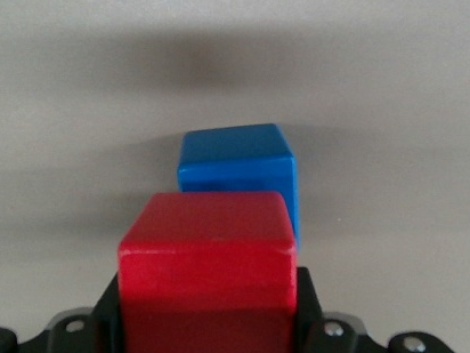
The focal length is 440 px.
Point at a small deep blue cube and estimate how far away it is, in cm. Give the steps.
Position in the image: (238, 171)
Opposite edges: (178, 185), (298, 185)
Size in pixels = 298 - 178 = 120 px
Physical size ≈ 5.0 cm
Depth = focal length · physical size / size in pixels = 440 · 5.0 / 120 = 18.3 cm
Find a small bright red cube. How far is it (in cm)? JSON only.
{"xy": [207, 291], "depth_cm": 12.2}
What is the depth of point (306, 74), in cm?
22.3
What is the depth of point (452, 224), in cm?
25.4
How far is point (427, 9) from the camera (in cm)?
21.9
